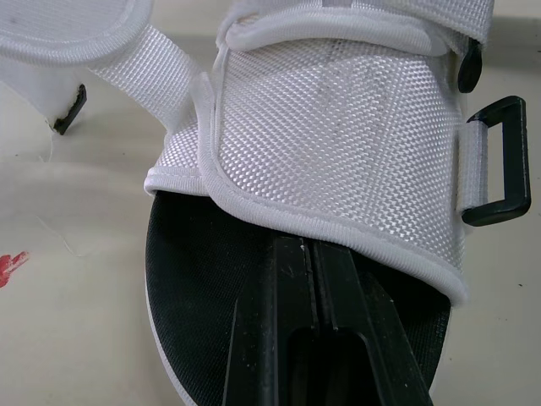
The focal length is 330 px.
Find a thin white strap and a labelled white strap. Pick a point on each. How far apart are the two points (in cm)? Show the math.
Thin white strap: at (153, 71), depth ≈ 10.4 cm
Labelled white strap: at (474, 135), depth ≈ 10.2 cm
Gap across the image ≈ 10.3 cm
Depth gap = 10.4 - 10.2 = 0.2 cm
Total distance = √(gap across the image² + depth gap²) = √(10.3² + 0.2²) = 10.3 cm
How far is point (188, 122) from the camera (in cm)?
11.5
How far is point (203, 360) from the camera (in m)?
0.086
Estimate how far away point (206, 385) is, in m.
0.083
